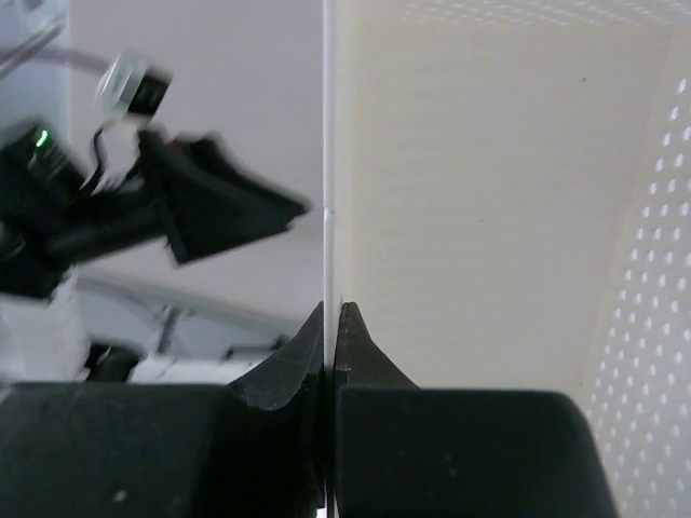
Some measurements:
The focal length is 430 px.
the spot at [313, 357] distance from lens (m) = 0.092
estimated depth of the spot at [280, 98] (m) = 0.627
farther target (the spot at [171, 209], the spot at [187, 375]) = spot at [187, 375]
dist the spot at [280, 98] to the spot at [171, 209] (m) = 0.386
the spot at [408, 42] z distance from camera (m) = 0.158
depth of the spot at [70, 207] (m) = 0.330
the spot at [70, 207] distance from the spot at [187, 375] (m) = 0.288
